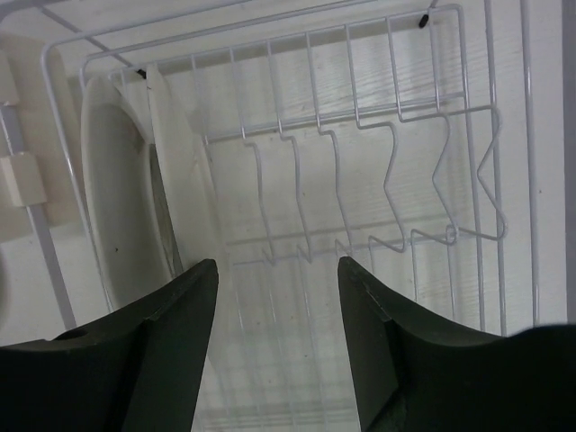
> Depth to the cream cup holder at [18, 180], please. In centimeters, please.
19.9 cm
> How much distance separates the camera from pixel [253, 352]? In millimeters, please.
340 mm
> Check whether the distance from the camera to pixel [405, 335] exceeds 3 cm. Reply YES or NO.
YES
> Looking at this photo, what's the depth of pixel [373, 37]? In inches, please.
10.8 in
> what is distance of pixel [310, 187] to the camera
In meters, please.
0.303 m
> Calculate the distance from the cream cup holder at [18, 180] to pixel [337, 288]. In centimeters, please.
24.5 cm
